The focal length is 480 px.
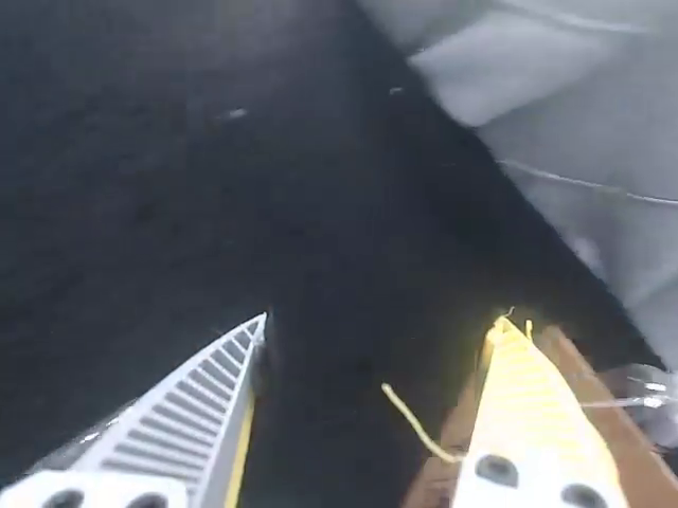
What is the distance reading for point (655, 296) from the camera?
412 mm

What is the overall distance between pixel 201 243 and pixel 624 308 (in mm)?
383

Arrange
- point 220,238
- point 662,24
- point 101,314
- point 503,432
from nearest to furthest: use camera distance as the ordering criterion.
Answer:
point 503,432
point 101,314
point 220,238
point 662,24

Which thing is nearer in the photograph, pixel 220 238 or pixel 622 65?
pixel 220 238

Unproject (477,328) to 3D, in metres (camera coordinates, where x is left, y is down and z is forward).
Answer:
(-0.099, 0.054, 0.320)

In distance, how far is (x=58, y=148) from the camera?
0.727 ft

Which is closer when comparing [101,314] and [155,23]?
[101,314]

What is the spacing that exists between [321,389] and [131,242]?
11.3 cm

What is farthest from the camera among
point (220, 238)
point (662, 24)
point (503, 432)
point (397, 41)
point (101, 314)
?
point (397, 41)

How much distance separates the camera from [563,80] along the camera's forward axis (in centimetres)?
35.1

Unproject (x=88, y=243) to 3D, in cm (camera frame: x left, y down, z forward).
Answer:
(10.2, -0.1, 20.8)

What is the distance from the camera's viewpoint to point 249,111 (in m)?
0.306

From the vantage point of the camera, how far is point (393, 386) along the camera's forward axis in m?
0.260

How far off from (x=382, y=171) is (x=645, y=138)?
18.8 cm

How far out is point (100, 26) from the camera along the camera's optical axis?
0.277 m

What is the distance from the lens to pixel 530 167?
407mm

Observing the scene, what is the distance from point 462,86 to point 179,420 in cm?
35.7

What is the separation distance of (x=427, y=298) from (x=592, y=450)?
22.6cm

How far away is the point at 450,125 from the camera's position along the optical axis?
41.9 cm

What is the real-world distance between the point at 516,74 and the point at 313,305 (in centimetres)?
23.8

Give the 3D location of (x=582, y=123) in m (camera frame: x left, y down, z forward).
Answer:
(-0.191, -0.093, 0.363)

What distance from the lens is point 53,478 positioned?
69mm

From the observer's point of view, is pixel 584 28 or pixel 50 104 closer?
pixel 50 104
